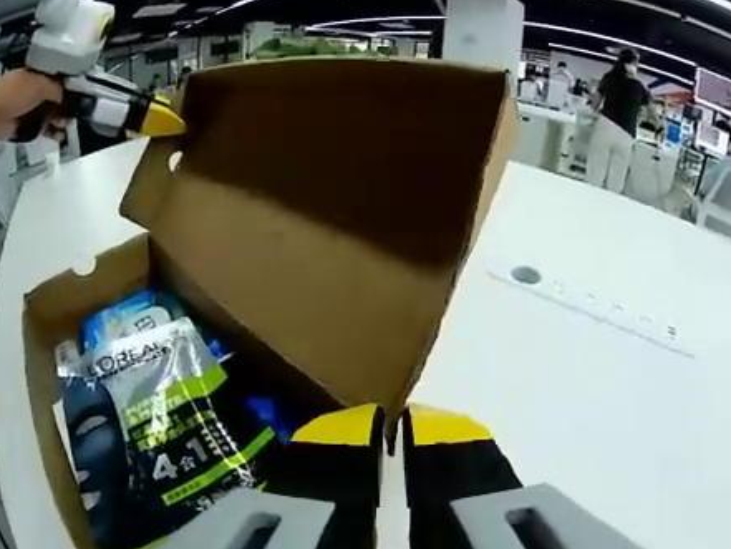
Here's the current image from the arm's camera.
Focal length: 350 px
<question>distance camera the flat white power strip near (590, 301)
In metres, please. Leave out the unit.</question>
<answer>0.360</answer>
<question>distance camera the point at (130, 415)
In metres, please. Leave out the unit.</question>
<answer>0.158</answer>
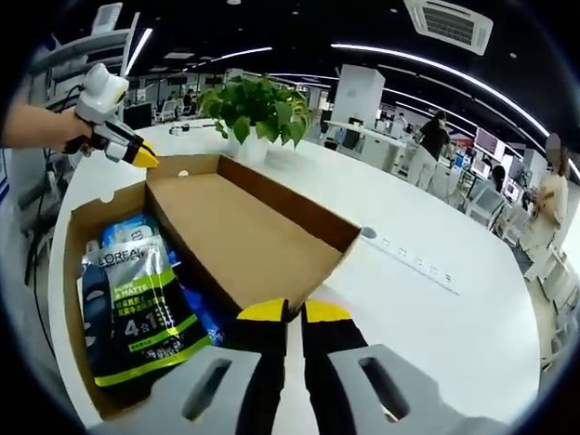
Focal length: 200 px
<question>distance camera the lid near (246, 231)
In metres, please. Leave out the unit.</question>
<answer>0.222</answer>
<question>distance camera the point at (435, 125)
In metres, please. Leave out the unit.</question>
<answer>1.726</answer>
